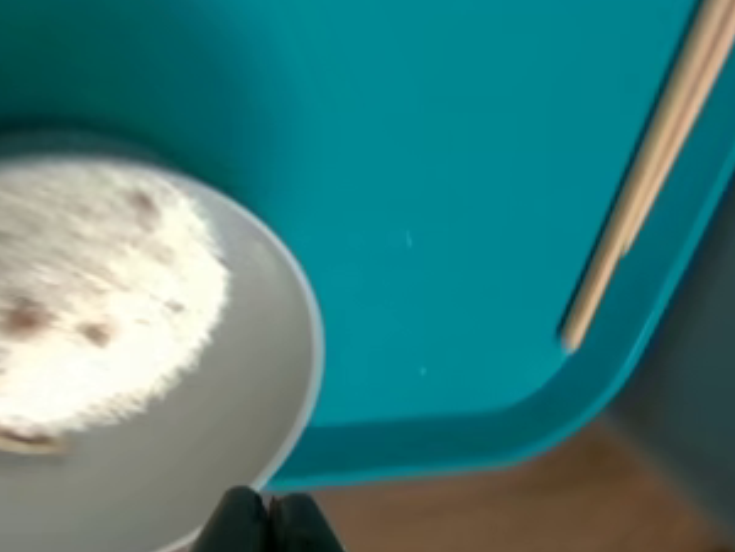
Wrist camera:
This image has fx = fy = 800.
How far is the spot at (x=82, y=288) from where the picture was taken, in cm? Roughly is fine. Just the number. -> 19
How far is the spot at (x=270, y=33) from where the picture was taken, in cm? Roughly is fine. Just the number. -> 19
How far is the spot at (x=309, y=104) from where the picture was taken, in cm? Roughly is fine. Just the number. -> 21
